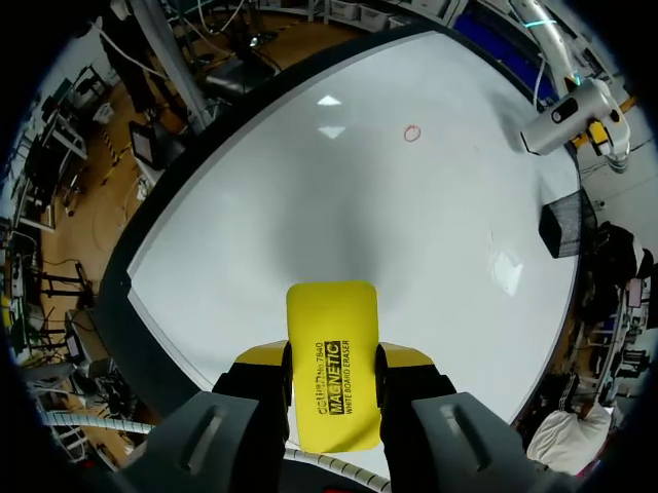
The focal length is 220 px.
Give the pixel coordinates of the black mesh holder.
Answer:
(564,221)

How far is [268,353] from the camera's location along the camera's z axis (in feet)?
0.278

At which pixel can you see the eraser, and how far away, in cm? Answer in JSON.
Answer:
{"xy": [331, 366], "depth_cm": 9.2}

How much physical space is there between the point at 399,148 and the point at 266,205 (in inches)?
6.30

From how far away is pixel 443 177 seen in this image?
22.1 cm

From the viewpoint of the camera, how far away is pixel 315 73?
237mm

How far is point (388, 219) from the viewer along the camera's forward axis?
0.207 m

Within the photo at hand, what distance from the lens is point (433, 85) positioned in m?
0.250

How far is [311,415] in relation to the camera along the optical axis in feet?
0.282

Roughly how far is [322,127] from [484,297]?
271 millimetres

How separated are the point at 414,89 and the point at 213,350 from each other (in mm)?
424

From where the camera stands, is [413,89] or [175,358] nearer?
[175,358]

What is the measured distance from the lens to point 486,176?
0.229 metres

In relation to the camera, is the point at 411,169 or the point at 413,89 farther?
the point at 413,89

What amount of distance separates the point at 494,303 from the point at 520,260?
82mm

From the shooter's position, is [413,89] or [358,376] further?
[413,89]

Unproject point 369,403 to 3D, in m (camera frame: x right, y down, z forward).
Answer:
(0.017, 0.075, 0.087)

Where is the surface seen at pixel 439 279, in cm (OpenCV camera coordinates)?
(10.8, 2.9, 20.2)

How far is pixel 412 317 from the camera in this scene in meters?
0.195
